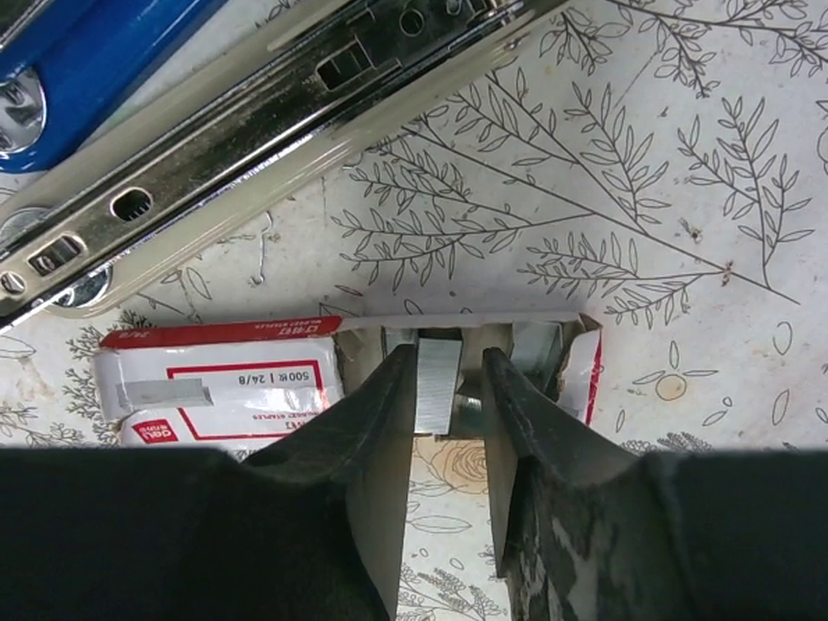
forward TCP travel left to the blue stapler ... 4 cm.
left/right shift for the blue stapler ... Left 8 cm.
